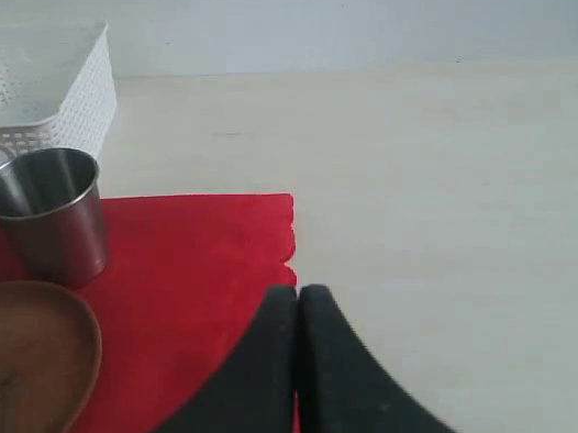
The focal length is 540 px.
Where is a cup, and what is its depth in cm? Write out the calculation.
Location: (41, 196)
Edge pixels: (18, 157), (103, 268)
Span in the image = √((103 - 18)² + (268 - 157)²) = 140 px
Real span ≈ 10.0 cm
Distance from the camera = focal length · real span / span in the image = 540 · 10.0 / 140 = 38.6 cm
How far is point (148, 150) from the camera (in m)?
0.543
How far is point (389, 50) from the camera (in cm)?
65.9
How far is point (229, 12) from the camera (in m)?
0.624
